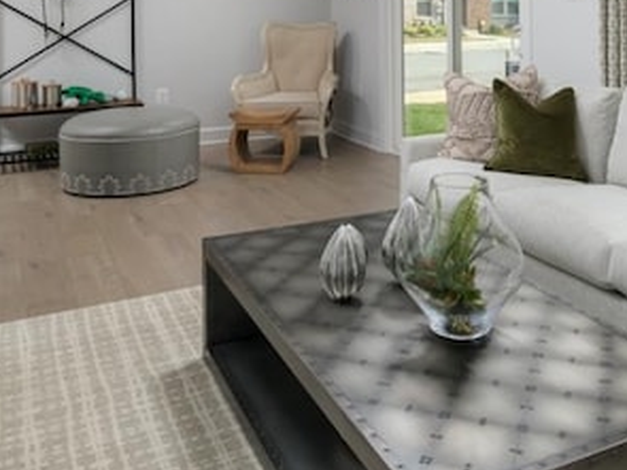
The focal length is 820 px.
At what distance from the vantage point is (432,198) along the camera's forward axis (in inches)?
70.6

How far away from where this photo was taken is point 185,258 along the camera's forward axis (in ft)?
12.9

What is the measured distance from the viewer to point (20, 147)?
6581 mm

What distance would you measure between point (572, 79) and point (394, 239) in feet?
9.66

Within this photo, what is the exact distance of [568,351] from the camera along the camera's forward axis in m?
1.71

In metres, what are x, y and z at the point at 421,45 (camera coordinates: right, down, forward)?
(0.83, -1.46, 6.16)

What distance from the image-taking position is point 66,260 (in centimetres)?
400

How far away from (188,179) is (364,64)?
211 cm

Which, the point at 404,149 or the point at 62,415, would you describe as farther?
the point at 404,149

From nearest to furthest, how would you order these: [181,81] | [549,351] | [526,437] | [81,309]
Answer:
[526,437], [549,351], [81,309], [181,81]

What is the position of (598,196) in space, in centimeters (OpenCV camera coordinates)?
(104, -14, 289)

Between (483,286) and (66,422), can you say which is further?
(66,422)

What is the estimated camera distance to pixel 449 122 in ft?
12.5

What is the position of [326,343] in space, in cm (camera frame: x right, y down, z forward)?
(3, 23, 182)

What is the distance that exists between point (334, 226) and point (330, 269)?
25.2 inches

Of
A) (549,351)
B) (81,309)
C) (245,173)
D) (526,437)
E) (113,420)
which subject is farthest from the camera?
(245,173)

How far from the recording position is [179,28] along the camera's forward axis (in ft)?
22.7

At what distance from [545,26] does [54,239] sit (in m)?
2.92

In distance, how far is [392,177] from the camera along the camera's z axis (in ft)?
18.5

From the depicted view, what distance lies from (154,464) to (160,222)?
8.37 feet

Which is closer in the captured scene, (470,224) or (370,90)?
(470,224)

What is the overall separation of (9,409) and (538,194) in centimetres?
187

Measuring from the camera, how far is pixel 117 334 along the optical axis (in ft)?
10.0
